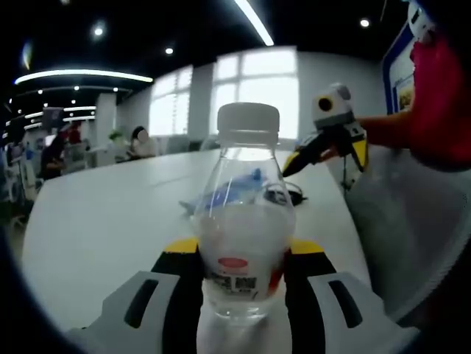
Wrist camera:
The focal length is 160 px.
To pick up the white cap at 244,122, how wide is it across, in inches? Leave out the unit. 0.8
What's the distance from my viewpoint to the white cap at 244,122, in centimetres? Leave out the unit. 7.3
